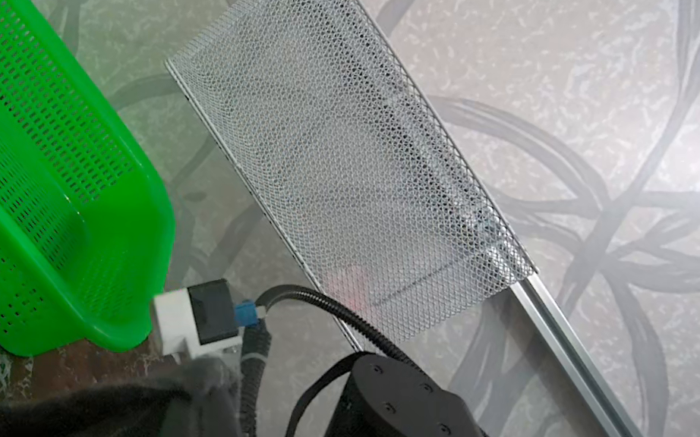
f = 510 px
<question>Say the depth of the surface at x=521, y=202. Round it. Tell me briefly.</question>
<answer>Along the camera's viewing axis, the surface at x=521, y=202 is 25 inches out.</answer>
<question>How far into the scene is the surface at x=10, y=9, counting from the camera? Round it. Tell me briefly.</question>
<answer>Relative to the camera, the surface at x=10, y=9 sits at a depth of 17 inches.</answer>
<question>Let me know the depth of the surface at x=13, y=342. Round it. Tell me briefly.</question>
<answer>The camera sees the surface at x=13, y=342 at a depth of 13 inches.</answer>
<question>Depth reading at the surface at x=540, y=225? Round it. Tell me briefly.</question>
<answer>Relative to the camera, the surface at x=540, y=225 sits at a depth of 26 inches.</answer>
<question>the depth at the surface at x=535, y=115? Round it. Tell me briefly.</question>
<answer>The range from the camera to the surface at x=535, y=115 is 24 inches.</answer>
